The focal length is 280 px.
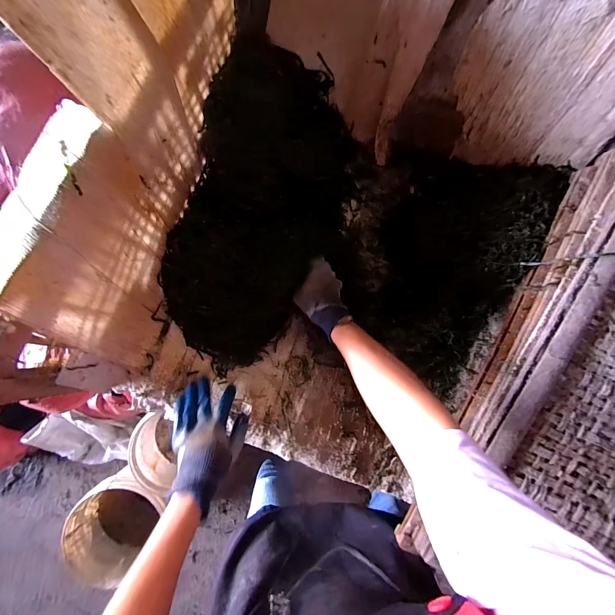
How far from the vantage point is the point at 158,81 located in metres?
0.397

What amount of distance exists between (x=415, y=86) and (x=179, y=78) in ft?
1.367

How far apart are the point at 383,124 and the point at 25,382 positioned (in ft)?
2.460

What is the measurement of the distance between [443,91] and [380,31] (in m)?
0.153

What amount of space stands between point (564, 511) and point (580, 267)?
1.269ft

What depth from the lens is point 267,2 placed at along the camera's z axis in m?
0.473

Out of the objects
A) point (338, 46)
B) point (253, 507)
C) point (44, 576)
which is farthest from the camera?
point (44, 576)

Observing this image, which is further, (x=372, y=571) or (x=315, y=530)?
(x=315, y=530)

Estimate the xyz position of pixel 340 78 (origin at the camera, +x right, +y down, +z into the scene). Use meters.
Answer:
(0.063, -0.442, 0.548)

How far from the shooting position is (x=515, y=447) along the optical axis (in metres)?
0.446

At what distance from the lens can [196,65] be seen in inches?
17.91

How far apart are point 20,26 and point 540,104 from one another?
73.3 centimetres

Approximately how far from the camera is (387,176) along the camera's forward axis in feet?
2.113

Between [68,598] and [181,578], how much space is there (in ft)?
1.697

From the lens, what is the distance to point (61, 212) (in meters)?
0.342

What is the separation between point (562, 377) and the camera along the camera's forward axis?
0.448 meters

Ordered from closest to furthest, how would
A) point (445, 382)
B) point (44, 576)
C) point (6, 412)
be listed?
point (445, 382)
point (6, 412)
point (44, 576)

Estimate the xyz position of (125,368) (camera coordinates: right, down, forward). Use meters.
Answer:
(-0.332, 0.110, 0.518)

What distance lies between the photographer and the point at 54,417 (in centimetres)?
104.6

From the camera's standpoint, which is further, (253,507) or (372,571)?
(253,507)

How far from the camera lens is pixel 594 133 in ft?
1.630

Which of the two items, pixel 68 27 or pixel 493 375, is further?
pixel 493 375

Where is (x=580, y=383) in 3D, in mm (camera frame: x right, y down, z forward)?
(430, 119, 448)
